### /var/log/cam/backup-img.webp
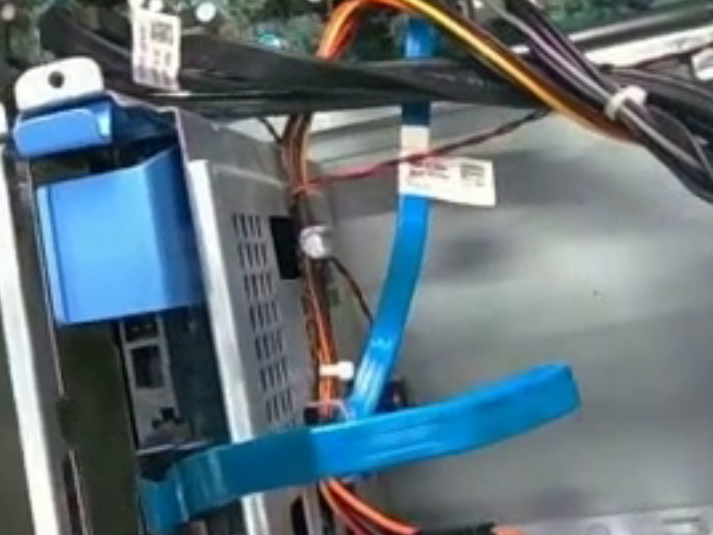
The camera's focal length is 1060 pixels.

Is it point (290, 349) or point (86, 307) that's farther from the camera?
point (290, 349)
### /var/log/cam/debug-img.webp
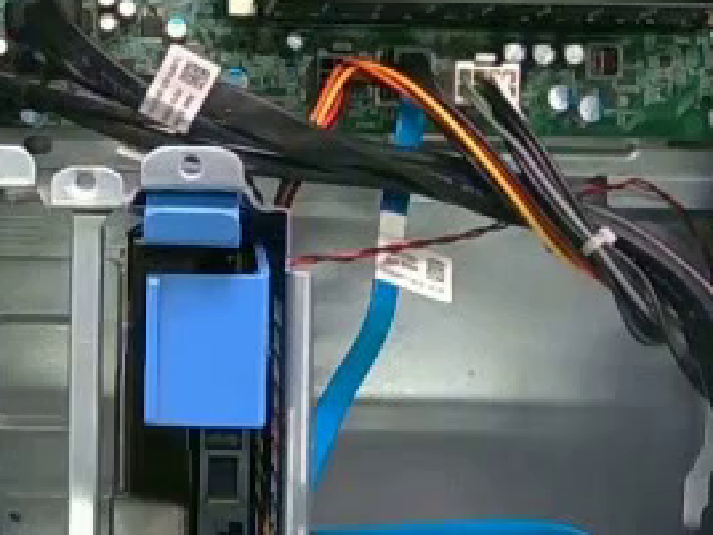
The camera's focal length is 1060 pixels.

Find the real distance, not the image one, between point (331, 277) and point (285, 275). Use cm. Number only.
14.8
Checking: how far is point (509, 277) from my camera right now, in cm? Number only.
35.4
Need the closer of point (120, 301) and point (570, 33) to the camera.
point (120, 301)
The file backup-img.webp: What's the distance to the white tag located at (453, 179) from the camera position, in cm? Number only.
27.6
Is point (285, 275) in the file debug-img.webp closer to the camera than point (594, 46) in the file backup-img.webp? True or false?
True.
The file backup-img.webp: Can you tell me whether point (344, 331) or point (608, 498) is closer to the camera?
point (344, 331)
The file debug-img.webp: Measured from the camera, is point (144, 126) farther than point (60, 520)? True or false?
False.
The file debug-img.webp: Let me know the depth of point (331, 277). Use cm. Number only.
34.2
